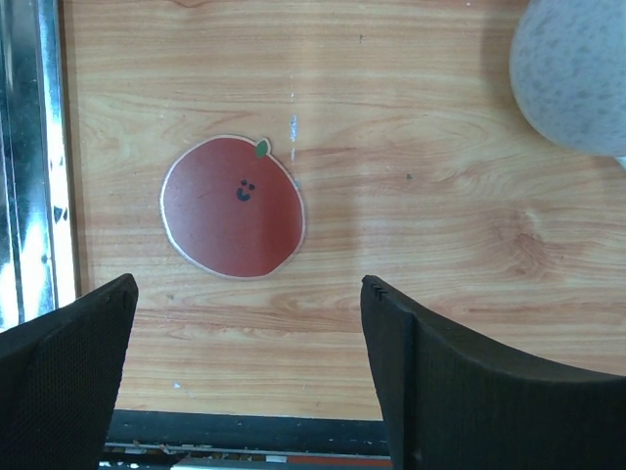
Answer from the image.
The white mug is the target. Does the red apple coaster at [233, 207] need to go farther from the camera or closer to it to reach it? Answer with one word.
closer

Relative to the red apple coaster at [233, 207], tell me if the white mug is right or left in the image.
right

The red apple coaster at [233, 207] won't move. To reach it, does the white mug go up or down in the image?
down

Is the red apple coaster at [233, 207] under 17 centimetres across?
yes

